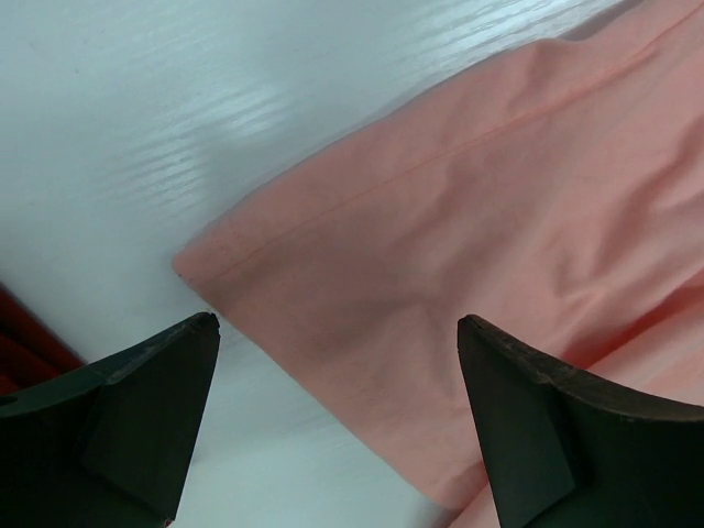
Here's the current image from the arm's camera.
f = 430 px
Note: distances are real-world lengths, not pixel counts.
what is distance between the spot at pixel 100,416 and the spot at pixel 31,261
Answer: 10.4 centimetres
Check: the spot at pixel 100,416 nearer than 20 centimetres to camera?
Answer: Yes
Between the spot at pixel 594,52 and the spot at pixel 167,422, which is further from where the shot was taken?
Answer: The spot at pixel 594,52
